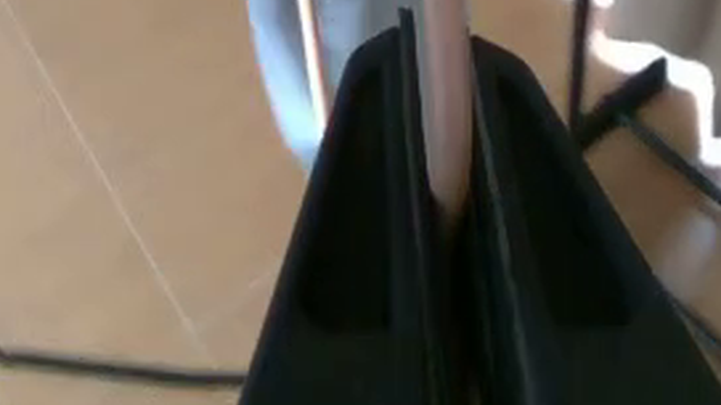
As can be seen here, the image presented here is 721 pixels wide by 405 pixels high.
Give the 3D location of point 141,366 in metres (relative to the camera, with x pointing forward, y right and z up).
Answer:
(1.241, -0.303, -0.225)

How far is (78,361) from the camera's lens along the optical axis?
1260 mm

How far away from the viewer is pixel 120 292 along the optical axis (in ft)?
4.25

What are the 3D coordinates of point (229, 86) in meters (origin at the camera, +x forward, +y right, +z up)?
(1.413, -0.214, 0.192)

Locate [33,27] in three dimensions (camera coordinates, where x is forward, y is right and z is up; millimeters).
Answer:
(1573, -602, 322)

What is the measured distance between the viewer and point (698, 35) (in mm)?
1020

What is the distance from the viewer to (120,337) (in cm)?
126.6

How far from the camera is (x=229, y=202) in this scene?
1320 millimetres

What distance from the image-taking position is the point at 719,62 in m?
1.04

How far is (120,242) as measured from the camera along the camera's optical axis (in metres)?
1.34

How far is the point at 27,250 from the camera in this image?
4.478 feet

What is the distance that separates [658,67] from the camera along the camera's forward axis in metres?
1.15
